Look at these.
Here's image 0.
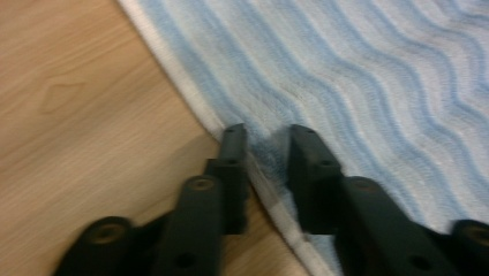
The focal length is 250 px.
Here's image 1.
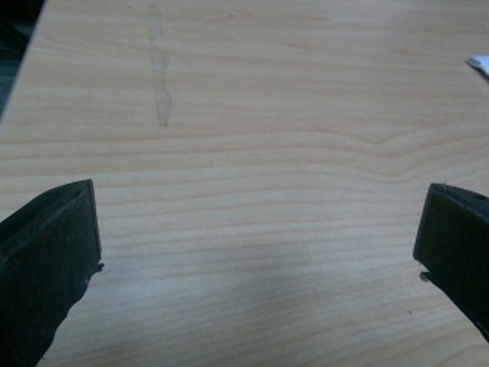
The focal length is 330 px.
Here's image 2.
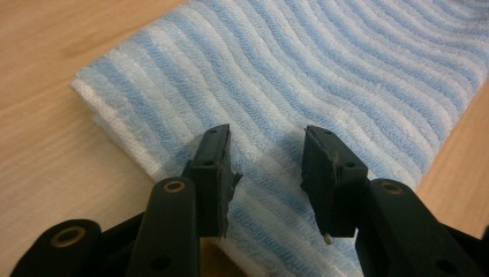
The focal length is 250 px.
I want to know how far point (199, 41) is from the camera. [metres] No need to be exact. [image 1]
It's about 0.23 metres away.
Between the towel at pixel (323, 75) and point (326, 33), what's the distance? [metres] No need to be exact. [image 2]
I get 0.03 metres.
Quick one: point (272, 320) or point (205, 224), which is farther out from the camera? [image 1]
My answer is point (205, 224).
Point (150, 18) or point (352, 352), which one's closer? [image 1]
point (352, 352)
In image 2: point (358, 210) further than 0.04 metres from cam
Yes
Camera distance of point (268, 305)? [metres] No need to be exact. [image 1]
Point (268, 305) sits about 0.12 metres away.
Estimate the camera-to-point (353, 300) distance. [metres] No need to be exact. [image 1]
The depth is 0.12 metres.
